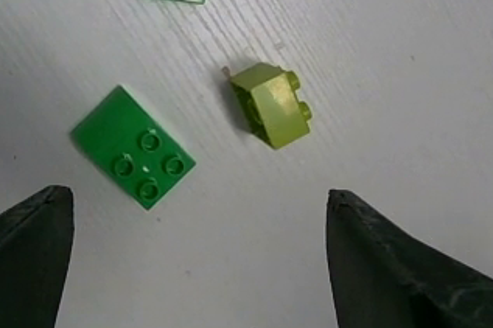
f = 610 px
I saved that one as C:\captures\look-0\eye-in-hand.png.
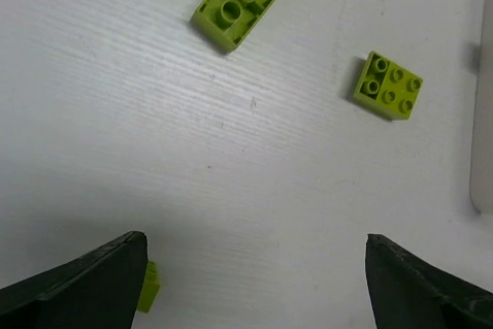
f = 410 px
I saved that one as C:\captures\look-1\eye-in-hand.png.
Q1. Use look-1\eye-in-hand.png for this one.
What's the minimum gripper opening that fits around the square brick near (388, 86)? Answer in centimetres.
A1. approximately 4.4 centimetres

